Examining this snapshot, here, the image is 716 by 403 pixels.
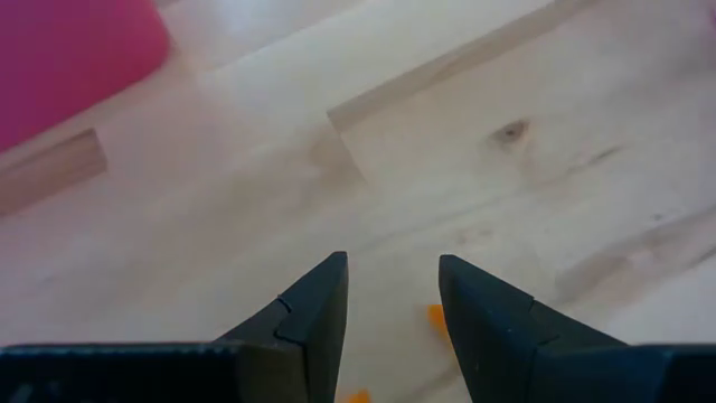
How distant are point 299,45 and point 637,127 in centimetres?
15.7

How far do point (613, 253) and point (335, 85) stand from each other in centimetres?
13.8

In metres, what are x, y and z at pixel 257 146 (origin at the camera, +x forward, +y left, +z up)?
(0.157, 0.045, 0.026)

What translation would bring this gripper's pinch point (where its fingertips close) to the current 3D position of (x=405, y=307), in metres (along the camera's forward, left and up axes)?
(0.032, -0.007, -0.021)

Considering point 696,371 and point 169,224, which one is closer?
point 696,371

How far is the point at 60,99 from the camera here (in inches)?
5.90

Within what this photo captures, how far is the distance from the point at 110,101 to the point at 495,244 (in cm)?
18.0

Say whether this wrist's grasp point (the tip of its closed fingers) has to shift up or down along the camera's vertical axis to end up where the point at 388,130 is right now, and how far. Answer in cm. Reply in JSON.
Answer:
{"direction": "up", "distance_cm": 5.2}

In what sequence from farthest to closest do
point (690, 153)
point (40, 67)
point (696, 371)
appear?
point (690, 153) → point (40, 67) → point (696, 371)

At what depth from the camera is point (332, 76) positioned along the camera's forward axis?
0.541 feet

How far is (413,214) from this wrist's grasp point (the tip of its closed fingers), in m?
0.04

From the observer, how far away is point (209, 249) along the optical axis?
0.483 feet

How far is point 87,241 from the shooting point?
14.8 centimetres

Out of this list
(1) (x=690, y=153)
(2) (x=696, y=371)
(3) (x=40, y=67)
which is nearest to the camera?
(2) (x=696, y=371)

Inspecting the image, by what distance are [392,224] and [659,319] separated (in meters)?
0.11

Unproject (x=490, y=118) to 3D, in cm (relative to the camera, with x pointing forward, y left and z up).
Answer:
(16.0, -5.7, 3.8)

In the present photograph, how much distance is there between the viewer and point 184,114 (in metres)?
0.16

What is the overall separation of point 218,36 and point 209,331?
0.13 metres

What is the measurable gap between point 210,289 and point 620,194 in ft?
0.57

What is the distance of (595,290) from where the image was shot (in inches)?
5.64

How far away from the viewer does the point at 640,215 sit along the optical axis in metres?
0.15

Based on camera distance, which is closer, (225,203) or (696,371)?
(696,371)

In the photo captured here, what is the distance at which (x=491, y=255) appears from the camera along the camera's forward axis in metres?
0.15

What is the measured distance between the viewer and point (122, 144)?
15.8 centimetres

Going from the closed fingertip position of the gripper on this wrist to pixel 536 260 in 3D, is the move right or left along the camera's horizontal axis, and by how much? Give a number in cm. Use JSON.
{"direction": "right", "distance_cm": 6.1}

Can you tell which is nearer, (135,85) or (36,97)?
(36,97)

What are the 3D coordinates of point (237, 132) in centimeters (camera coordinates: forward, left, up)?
(15.9, 5.4, 3.2)
